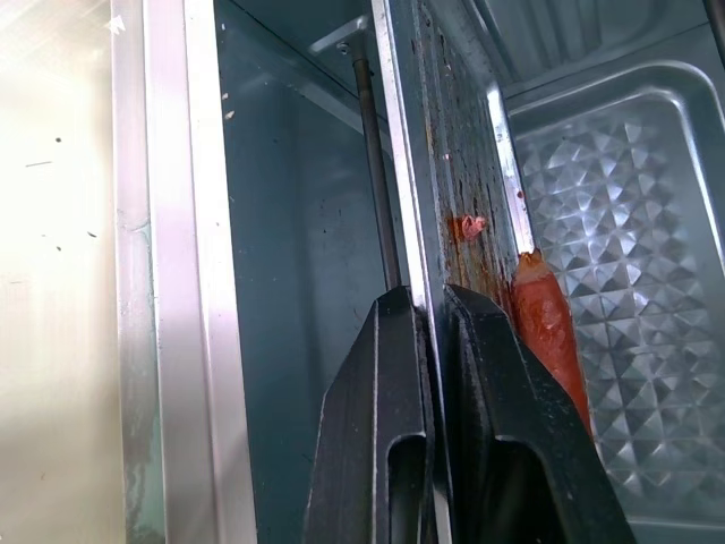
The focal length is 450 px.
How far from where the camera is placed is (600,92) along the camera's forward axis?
0.793 ft

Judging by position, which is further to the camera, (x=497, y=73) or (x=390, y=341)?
(x=497, y=73)

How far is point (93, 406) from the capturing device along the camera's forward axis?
0.417 feet

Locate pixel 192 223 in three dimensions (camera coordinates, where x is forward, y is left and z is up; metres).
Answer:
(0.110, 0.040, 0.012)

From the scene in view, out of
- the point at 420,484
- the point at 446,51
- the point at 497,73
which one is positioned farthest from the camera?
the point at 497,73

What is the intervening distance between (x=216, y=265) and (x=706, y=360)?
9.12 inches

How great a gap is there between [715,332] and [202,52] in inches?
9.80

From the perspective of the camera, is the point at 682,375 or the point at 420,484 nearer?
the point at 420,484

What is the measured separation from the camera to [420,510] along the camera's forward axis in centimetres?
6.1

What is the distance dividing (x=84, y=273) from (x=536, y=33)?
0.720 ft

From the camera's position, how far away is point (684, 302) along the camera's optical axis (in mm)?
221

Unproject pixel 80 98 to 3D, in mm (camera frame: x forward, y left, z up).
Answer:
(148, 92, 58)

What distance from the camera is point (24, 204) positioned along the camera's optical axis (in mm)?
126

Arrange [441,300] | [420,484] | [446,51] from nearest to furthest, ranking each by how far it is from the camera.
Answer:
[420,484], [441,300], [446,51]

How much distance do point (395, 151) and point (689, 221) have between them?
21.0cm

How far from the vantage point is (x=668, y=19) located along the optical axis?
204 mm

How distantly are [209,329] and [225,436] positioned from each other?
24 millimetres

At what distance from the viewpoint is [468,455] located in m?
0.07

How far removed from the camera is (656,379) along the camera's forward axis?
22.4cm

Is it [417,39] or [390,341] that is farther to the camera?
[417,39]

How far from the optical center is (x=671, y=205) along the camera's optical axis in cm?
23.0

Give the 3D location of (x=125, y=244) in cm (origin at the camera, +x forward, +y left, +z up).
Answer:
(11.2, 5.8, 0.7)
